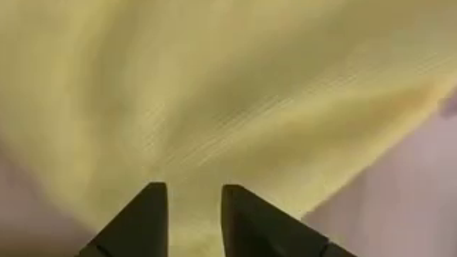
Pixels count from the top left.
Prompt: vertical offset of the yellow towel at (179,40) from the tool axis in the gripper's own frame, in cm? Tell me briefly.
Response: Jog 3.2 cm up.

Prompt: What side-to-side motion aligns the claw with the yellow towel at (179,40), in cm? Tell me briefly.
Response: Approximately 0.6 cm left.

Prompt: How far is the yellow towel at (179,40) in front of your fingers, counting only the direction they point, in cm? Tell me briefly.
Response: Approx. 4.2 cm.

